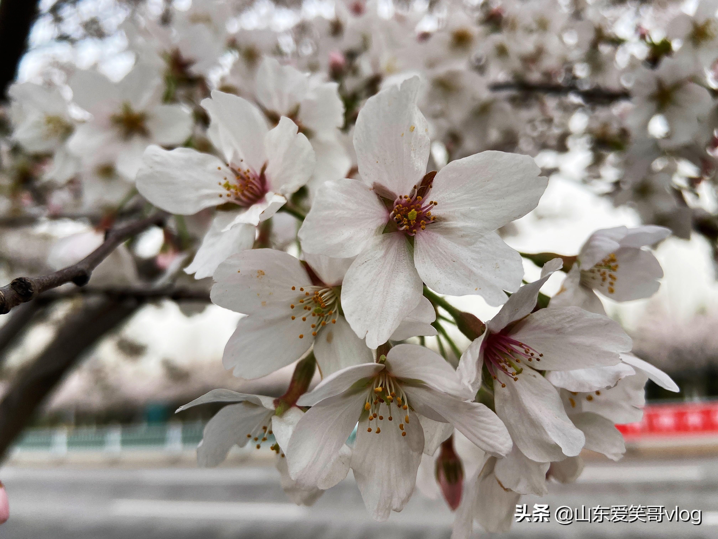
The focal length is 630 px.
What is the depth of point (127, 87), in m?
0.139
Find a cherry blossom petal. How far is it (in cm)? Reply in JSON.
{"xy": [571, 338], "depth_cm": 9.4}
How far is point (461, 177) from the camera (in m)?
0.093
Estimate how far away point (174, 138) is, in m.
0.138
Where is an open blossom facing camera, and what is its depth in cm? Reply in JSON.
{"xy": [417, 218], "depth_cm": 9.6}
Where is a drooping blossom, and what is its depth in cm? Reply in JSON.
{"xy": [388, 424], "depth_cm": 9.8}
